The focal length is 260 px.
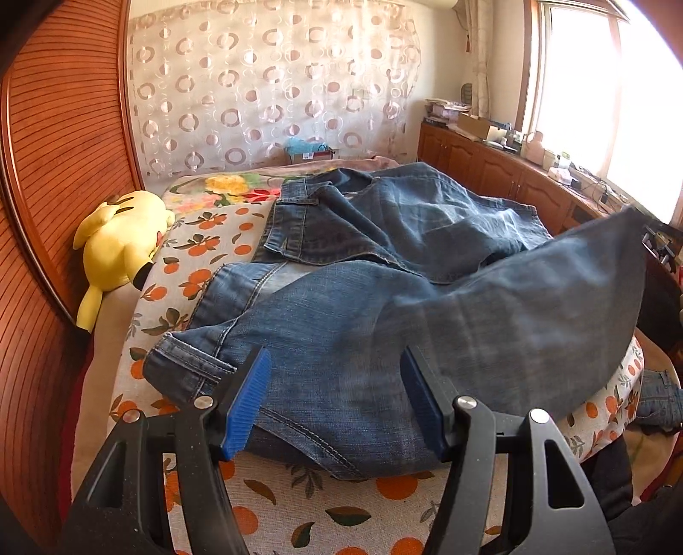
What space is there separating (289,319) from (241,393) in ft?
0.302

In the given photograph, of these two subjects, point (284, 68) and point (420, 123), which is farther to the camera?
point (420, 123)

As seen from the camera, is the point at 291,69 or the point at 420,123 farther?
the point at 420,123

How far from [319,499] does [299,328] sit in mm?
111

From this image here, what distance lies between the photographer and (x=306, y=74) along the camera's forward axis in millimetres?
1438

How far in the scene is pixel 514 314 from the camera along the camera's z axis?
0.166 metres

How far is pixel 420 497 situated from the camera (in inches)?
4.50

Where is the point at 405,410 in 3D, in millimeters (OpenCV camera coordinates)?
(38, 67, 128)

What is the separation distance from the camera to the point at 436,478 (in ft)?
0.403

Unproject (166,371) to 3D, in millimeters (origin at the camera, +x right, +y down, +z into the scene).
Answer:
(-106, 54, 136)

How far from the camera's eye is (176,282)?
0.246 meters

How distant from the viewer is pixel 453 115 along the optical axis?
63.17 inches

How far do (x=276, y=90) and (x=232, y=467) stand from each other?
2044 mm

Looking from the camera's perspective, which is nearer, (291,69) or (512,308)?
(512,308)

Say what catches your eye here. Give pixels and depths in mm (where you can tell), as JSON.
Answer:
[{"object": "wooden wardrobe", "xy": [64, 128]}, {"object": "cluttered wooden cabinet", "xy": [491, 171], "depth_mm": 1375}, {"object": "yellow plush toy", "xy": [120, 243], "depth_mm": 435}, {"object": "orange-print cover", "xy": [342, 504], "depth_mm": 114}]

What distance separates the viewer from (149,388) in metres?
0.158

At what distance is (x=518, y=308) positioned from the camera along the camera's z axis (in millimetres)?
170

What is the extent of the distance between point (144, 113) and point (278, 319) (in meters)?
2.100
